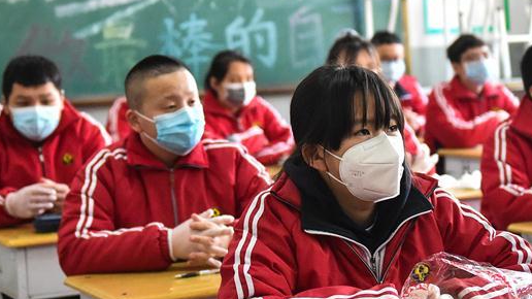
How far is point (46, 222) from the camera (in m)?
3.44
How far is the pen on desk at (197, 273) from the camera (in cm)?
275.6
